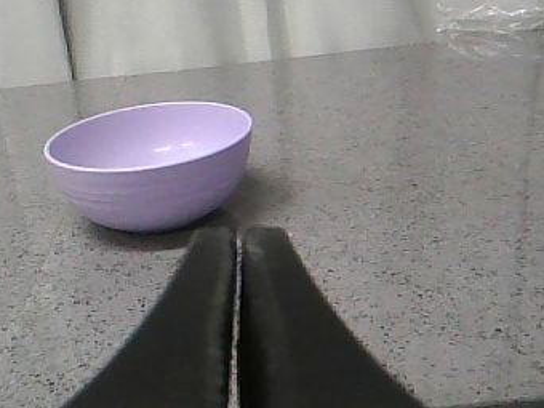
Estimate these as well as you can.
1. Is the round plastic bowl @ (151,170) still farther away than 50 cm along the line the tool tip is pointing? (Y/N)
N
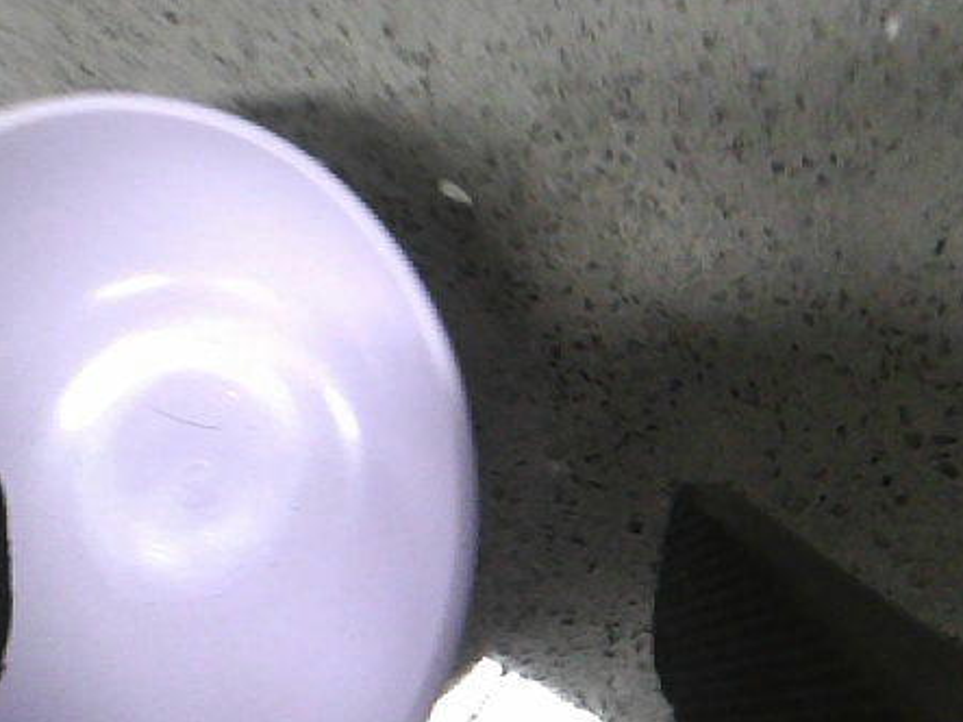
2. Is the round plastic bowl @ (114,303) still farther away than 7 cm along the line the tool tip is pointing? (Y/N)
Y
